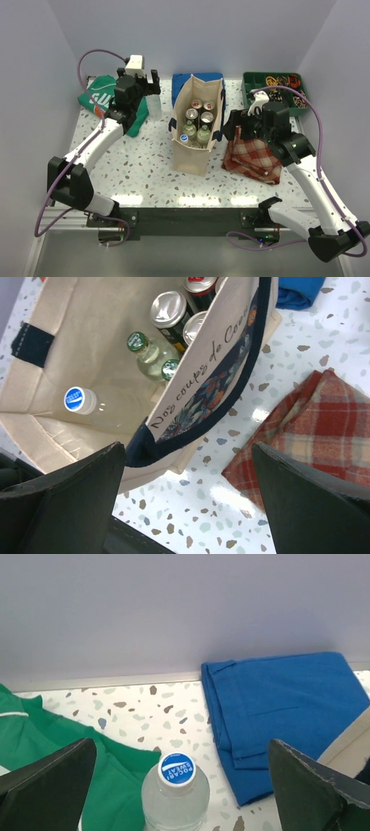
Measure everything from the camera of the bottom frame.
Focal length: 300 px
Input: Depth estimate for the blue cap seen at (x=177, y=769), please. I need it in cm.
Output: about 22.3 centimetres
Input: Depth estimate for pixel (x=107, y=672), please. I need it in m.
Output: about 0.538 metres
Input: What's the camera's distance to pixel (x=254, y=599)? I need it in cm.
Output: about 45.0 centimetres
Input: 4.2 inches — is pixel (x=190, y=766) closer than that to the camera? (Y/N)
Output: N
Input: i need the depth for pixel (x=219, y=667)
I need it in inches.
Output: about 20.2 inches
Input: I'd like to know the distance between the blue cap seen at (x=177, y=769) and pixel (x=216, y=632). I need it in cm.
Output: about 31.8 centimetres
